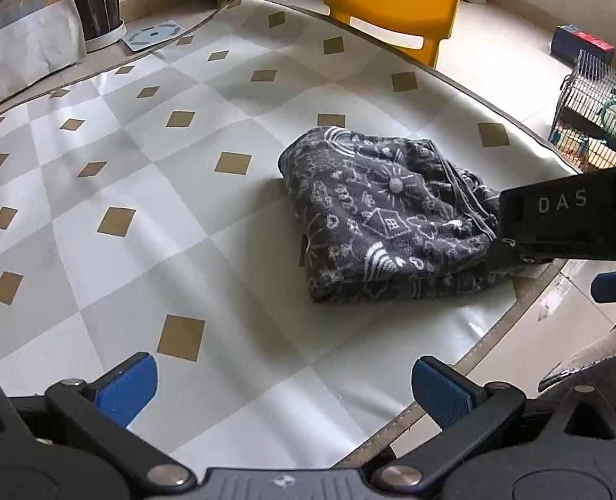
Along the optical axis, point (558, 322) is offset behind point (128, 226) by 9.2in.
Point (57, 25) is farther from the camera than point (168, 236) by 29.2in.
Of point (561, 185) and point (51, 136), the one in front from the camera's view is point (561, 185).
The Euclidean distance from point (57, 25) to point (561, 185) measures 69.8in.
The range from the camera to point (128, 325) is 14.8in.
